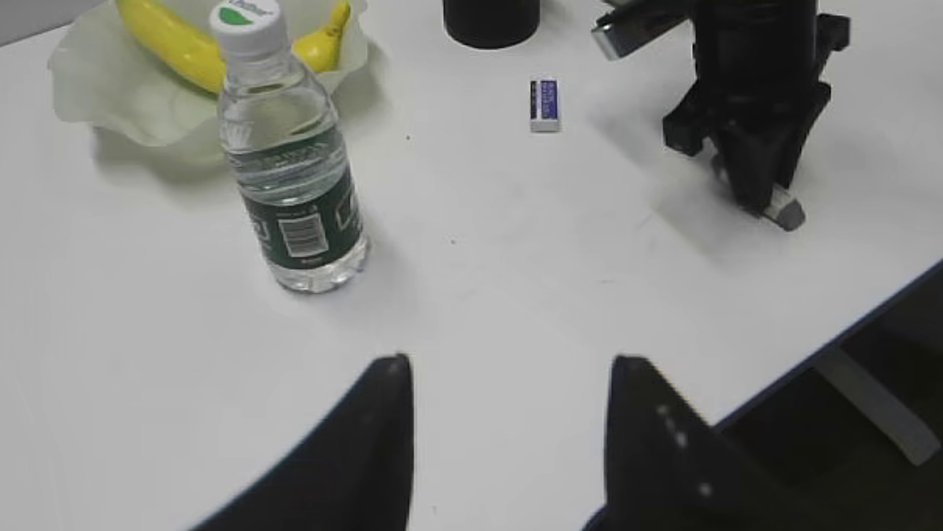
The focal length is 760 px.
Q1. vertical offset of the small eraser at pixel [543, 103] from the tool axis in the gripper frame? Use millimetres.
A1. down: 51 millimetres

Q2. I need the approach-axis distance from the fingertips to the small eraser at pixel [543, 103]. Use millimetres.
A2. approximately 428 millimetres

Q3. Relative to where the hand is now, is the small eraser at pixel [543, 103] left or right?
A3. right

